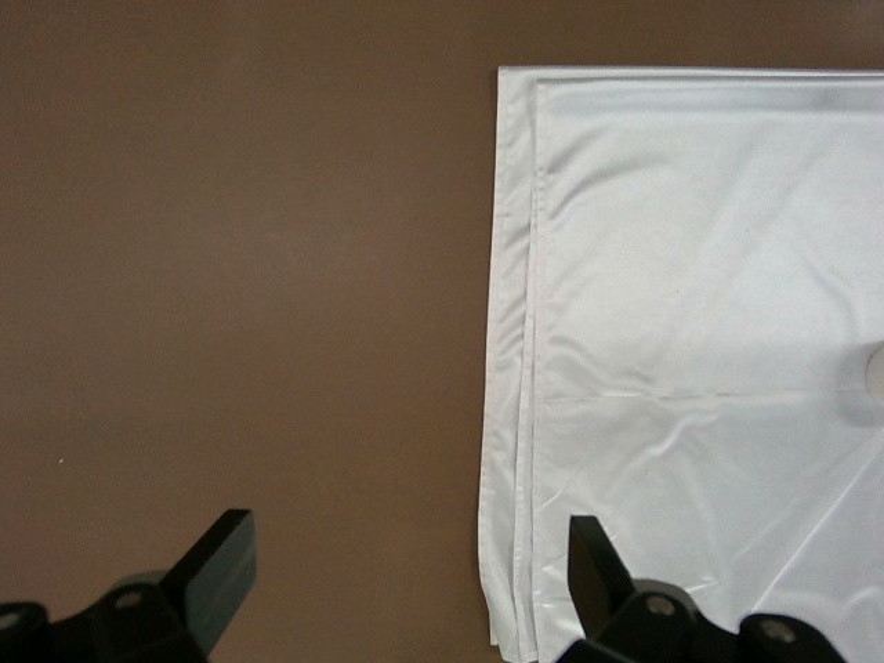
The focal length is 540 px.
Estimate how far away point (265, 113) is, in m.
0.607
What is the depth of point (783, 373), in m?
0.611
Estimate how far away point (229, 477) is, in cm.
64.6
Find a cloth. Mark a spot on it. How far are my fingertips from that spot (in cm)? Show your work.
Where the fingertips would meet: at (412, 539), depth ≈ 16.4 cm
Cloth: at (685, 311), depth ≈ 60.9 cm
Ahead = object depth - fingertip depth = 60.9 - 16.4 = 44.5 cm
Right of the fingertips ≈ 28.4 cm
Down from the fingertips ≈ -9.2 cm
Total distance = √(ahead² + right² + down²) = √(44.5² + 28.4² + (-9.2)²) = 53.6 cm
